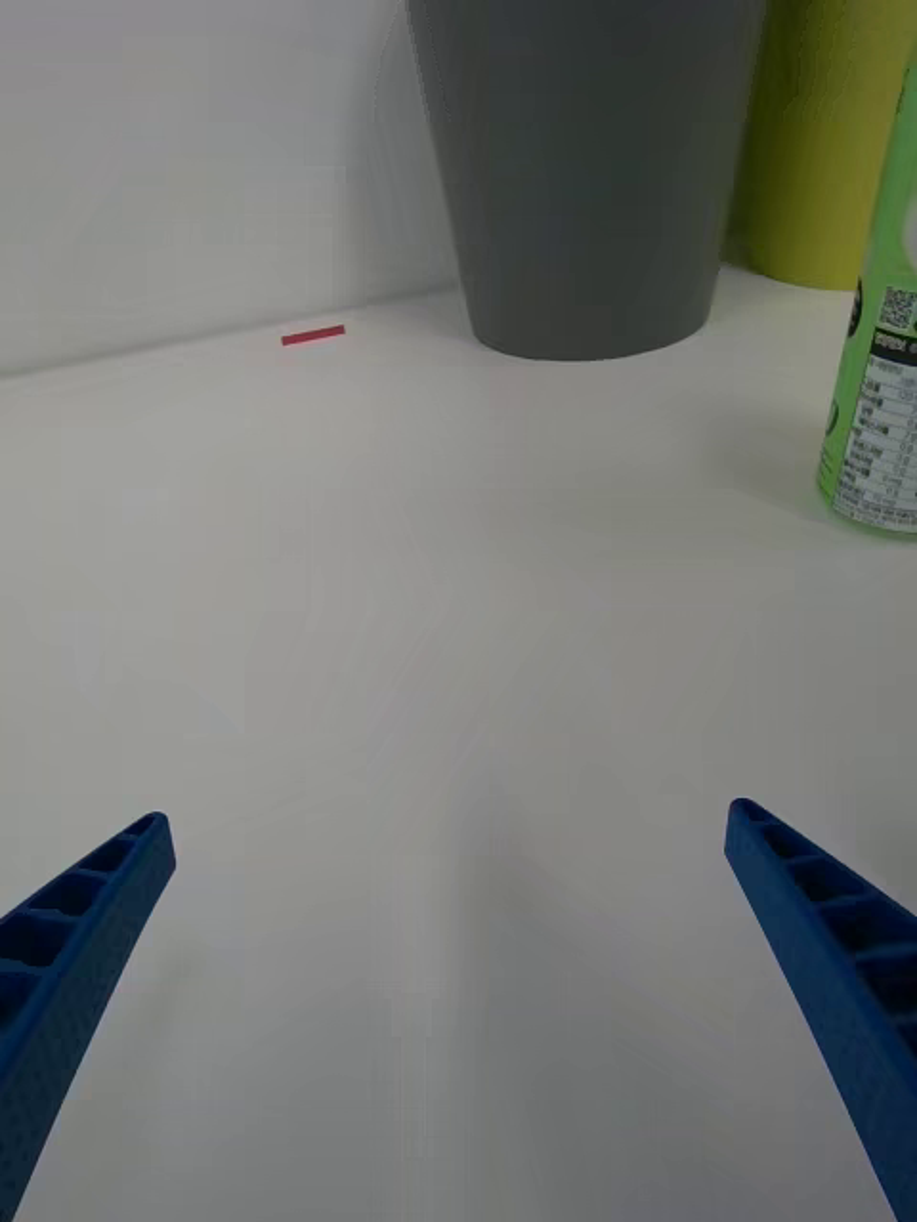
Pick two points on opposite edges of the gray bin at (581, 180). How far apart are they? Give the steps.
Physical size ≈ 16.0 cm
Edge pixels: (444, 180), (732, 180)
Size in pixels = 732 - 444 = 288 px
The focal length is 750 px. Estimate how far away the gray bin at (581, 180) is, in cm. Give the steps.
Depth = focal length × physical size / size in pixels = 750 × 16.0 / 288 = 41.7 cm
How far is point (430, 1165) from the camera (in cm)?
14.0
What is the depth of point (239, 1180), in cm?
14.2
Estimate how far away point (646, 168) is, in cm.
37.6
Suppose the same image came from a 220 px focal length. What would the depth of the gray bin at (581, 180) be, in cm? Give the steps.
Depth = focal length × physical size / size in pixels = 220 × 16.0 / 288 = 12.2 cm
